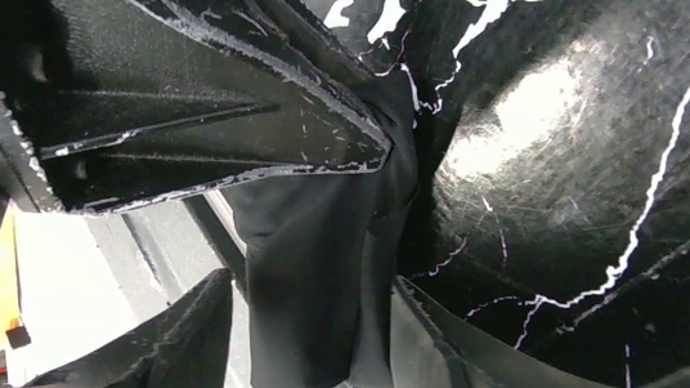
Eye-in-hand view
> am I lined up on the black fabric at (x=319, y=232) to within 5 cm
yes
